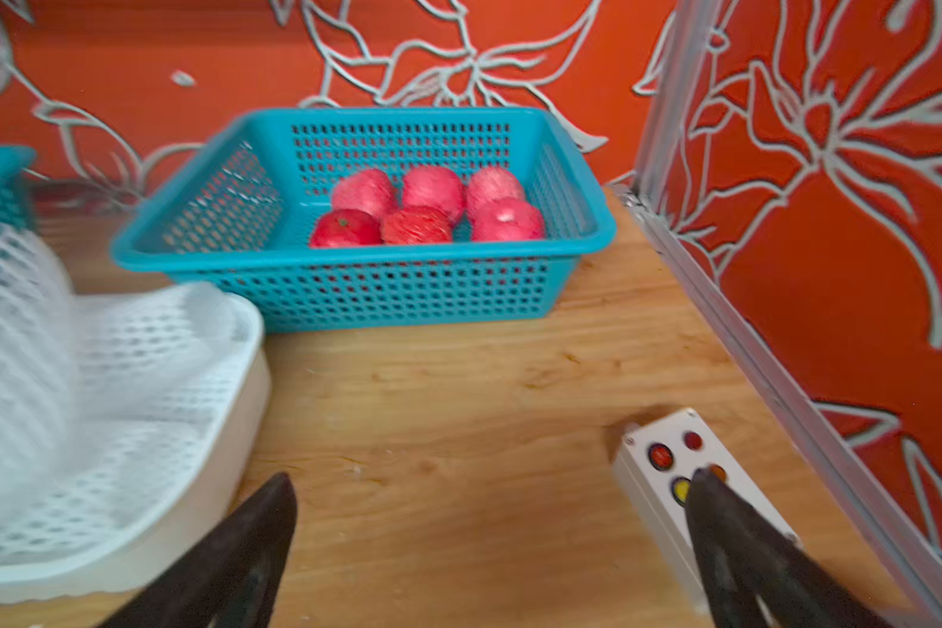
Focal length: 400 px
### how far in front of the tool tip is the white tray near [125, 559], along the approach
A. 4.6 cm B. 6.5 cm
A.

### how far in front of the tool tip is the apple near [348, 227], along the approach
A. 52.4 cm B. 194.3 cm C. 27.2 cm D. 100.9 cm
C.

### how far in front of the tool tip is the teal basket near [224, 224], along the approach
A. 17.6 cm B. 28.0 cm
B.

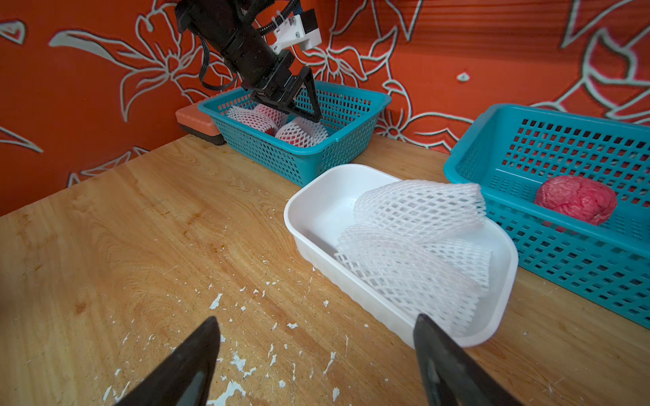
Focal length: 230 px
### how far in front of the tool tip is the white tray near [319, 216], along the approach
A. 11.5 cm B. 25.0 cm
B.

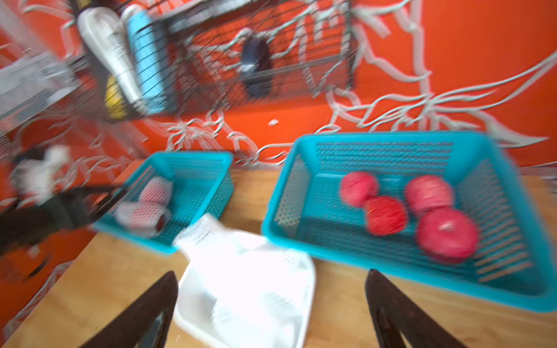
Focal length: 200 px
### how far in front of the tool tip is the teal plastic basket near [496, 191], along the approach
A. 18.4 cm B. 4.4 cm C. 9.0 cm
A.

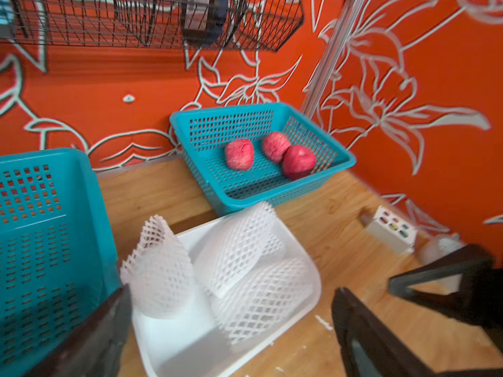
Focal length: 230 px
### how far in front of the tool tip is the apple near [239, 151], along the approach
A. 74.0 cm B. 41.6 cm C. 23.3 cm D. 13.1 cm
B.

